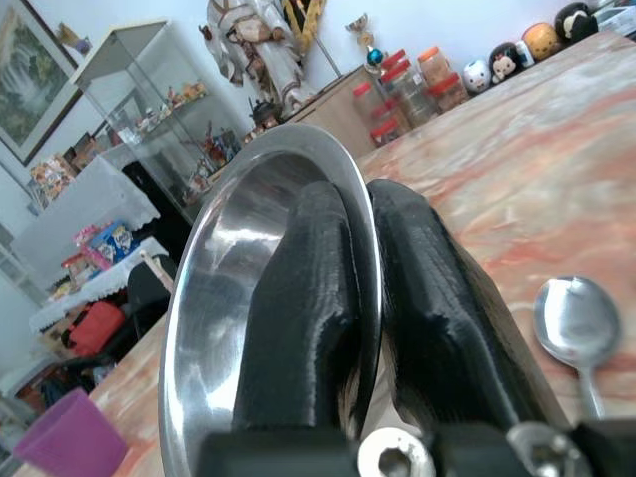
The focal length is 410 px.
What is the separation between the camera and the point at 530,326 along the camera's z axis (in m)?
0.26

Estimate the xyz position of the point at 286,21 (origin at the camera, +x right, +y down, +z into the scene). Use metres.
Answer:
(-0.129, -0.890, 1.653)

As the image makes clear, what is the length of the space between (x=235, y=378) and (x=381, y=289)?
0.12 metres

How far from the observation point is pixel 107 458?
432mm

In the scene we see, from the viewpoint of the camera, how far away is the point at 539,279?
0.29 metres

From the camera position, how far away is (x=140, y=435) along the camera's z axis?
18.99 inches

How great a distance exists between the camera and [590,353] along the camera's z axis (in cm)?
20.6

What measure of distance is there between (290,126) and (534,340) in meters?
0.21

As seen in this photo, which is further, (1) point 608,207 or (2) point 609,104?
(2) point 609,104

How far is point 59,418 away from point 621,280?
1.647 feet

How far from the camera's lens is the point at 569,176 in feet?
1.24

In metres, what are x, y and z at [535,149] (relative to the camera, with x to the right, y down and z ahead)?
(0.248, -0.102, 0.461)

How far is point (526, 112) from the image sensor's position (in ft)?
1.89

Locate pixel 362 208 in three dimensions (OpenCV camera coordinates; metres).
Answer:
(0.009, -0.006, 0.082)

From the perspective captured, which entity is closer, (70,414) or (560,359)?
(560,359)

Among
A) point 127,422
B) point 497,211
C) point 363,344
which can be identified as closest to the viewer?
point 363,344

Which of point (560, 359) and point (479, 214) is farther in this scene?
point (479, 214)

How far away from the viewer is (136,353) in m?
0.83

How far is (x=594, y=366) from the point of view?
0.20 metres

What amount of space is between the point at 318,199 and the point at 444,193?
0.46m

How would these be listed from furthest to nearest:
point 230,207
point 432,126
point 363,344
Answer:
point 432,126 → point 230,207 → point 363,344

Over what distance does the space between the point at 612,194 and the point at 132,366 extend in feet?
2.59

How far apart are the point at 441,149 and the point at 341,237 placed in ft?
2.10
